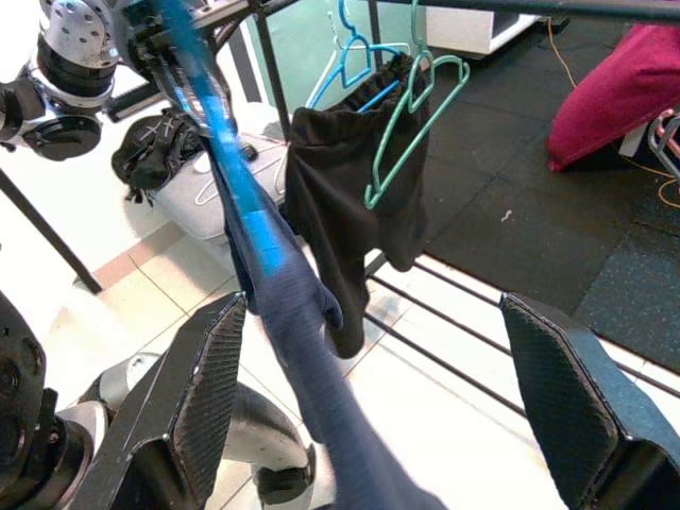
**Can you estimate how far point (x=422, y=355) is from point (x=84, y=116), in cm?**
Roughly 93.2 centimetres.

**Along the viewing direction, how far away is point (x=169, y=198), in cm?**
Roughly 116.0 centimetres.

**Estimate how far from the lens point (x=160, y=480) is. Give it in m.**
Roughly 0.067 metres.

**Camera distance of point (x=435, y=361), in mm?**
Roughly 1084 millimetres.

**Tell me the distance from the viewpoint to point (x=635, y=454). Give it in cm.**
Roughly 6.5 centimetres.

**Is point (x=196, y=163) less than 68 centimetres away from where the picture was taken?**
No.

